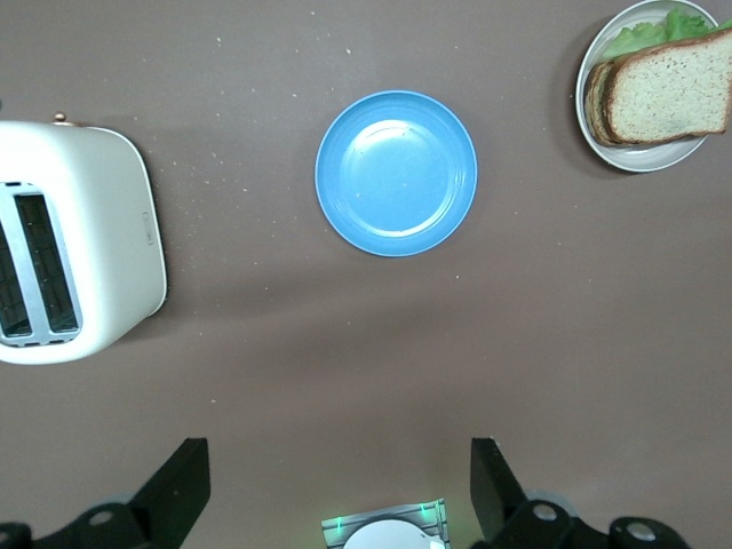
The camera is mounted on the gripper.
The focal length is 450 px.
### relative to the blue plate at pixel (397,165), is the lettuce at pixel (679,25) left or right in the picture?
right

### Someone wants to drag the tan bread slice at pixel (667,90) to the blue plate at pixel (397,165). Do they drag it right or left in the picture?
left

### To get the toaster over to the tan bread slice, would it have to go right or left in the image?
right

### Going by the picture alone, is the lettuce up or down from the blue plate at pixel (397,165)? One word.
up

